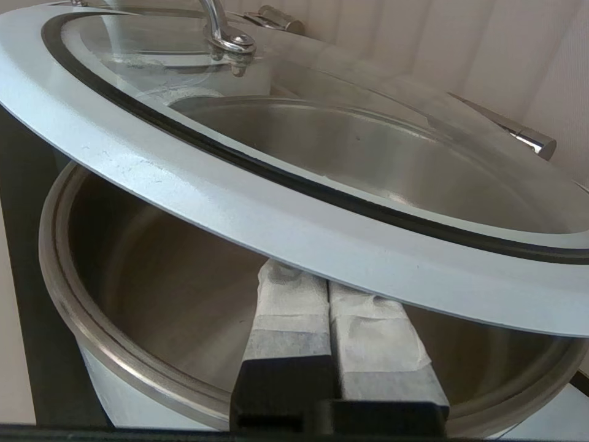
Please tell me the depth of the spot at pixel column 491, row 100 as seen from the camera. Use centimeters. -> 40.1 cm
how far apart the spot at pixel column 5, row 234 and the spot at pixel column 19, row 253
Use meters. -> 0.037 m
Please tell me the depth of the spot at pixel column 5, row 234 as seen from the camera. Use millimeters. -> 355 mm
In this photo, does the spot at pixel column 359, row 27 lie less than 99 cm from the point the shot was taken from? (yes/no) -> yes
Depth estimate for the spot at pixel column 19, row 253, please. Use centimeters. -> 33.5 cm
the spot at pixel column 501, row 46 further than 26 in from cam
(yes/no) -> no
